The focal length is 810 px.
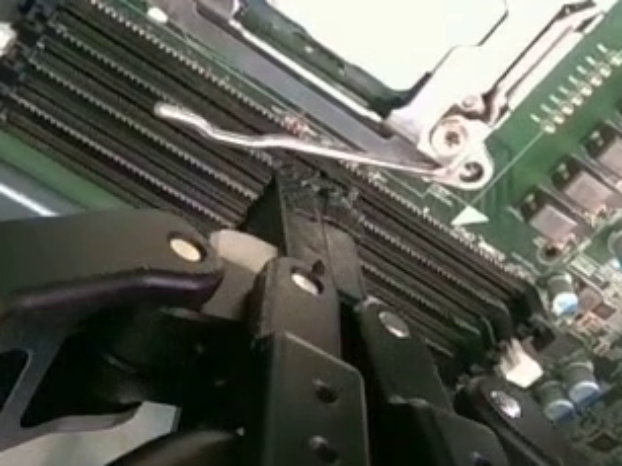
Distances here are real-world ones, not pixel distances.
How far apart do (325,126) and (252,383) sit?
0.101 metres

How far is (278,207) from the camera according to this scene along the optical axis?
0.474 ft

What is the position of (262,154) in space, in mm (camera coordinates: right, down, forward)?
(-11, -18, 186)

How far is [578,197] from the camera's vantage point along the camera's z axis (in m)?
0.188

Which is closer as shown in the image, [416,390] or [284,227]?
[416,390]

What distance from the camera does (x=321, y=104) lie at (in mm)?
181

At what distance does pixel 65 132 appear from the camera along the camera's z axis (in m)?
0.183

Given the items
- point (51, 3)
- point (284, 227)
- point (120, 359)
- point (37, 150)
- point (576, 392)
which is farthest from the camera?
point (576, 392)

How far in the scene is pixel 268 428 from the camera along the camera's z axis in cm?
8.0

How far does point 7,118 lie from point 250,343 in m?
0.103

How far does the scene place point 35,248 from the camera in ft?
0.302

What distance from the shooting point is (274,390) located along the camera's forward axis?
0.087 metres

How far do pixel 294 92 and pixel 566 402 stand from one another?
0.114m

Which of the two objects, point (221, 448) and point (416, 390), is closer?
point (221, 448)

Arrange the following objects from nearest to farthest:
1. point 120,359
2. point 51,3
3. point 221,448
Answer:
point 221,448, point 120,359, point 51,3

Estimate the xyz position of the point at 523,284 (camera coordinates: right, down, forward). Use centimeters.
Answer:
(5.3, 1.3, 20.8)

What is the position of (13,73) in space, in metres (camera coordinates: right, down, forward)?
(-0.064, -0.034, 0.170)

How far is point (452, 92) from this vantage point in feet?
0.571

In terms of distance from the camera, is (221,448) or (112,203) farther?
(112,203)

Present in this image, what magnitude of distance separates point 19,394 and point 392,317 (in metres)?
0.061

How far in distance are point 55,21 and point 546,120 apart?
10.9 cm

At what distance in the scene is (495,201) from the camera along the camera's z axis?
0.644ft

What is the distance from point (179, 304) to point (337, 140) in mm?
91
